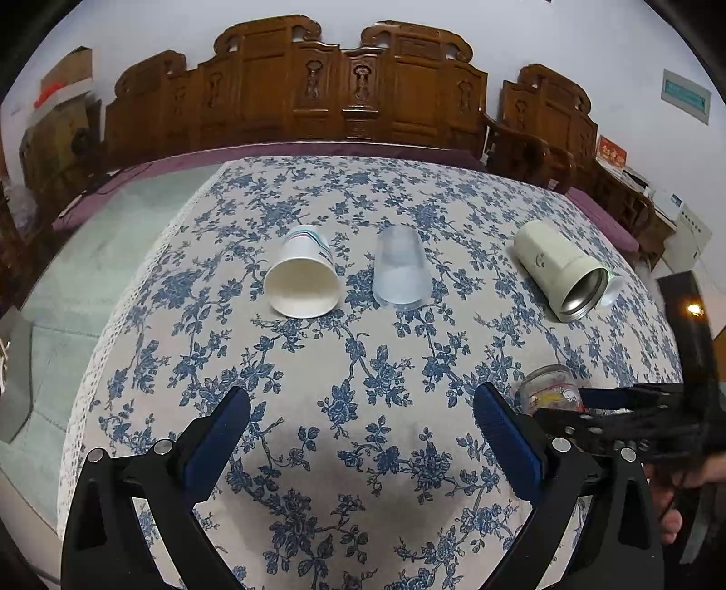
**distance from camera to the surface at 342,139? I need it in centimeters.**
111.8

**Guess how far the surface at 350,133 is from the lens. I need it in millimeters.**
1094

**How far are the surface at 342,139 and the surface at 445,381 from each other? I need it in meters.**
1.233

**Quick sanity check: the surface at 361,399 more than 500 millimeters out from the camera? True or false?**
False

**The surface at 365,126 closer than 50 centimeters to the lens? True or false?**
False

